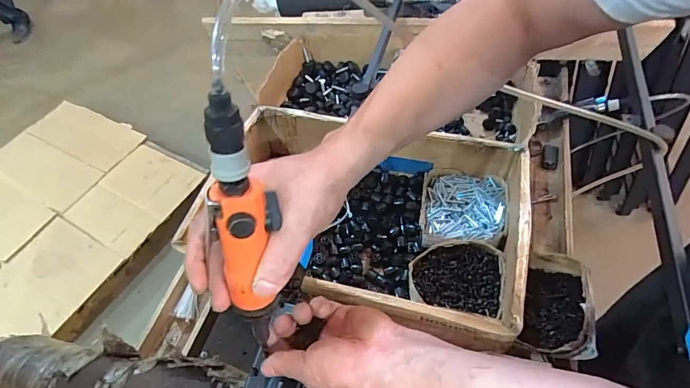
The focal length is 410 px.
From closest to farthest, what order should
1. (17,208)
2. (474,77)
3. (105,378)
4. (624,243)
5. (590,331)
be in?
1. (474,77)
2. (105,378)
3. (590,331)
4. (624,243)
5. (17,208)

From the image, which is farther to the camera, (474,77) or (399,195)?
(399,195)

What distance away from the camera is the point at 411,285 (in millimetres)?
678

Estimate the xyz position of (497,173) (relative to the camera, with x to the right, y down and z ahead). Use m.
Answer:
(0.286, -0.038, 0.760)

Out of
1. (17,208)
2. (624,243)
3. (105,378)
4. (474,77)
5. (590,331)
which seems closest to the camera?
(474,77)

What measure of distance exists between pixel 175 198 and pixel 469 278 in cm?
135.1

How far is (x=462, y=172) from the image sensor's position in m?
0.785

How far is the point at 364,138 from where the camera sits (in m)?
0.343

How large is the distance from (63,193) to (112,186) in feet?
0.874

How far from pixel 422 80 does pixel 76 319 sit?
151.3 centimetres

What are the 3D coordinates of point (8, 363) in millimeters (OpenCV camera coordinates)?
(-437, 221, 528)

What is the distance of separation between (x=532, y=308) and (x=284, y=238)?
1.840ft

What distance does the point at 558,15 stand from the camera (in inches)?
13.72

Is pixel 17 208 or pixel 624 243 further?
pixel 17 208

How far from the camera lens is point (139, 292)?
4.990 ft

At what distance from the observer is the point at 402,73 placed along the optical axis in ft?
1.215

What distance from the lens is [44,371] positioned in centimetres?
51.9

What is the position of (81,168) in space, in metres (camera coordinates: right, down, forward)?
(-1.216, -0.118, 1.875)

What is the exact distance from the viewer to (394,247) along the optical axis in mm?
763

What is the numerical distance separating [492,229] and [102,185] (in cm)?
166.5

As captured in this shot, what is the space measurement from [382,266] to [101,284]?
1191 mm

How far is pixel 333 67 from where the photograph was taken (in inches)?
42.88

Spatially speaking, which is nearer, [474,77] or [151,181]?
[474,77]
